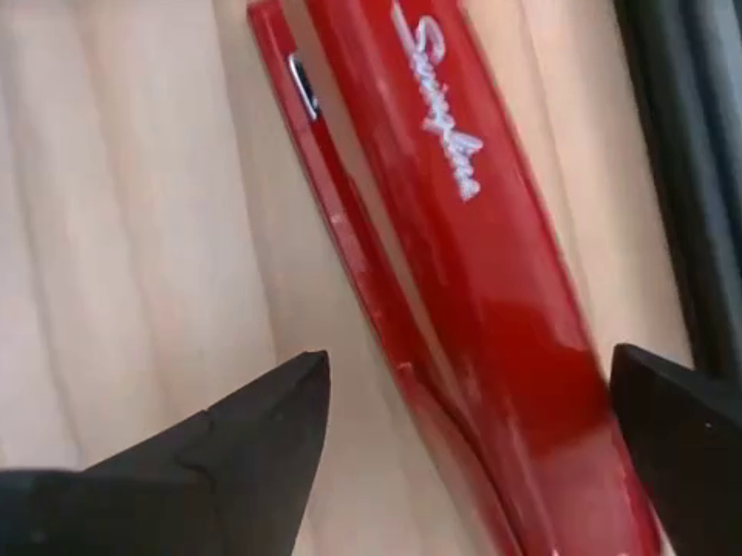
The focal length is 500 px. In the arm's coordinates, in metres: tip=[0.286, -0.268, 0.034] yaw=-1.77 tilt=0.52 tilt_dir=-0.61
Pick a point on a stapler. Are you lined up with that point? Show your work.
Stapler: at (462, 264)
Where the gripper would land: (474, 365)
Error right in the picture ≈ -0.008 m
Error up in the picture ≈ 0.020 m
Picture right, in the arm's axes = (cos(yaw), sin(yaw)) = (cos(-1.77), sin(-1.77)) = (-0.198, -0.980)
Picture up, in the arm's axes = (-sin(yaw), cos(yaw)) = (0.980, -0.198)
Move = error right × picture right + error up × picture up = -0.008 × (-0.198, -0.980) + 0.020 × (0.980, -0.198) = (0.021, 0.004) m
Target = tip + move = (0.286, -0.268) + (0.021, 0.004) = (0.307, -0.264) m
Length of the move = √(0.021² + 0.004²) = 0.021 m
Lined up (within 0.02 m)? 0.021 ≥ 0.02, so no
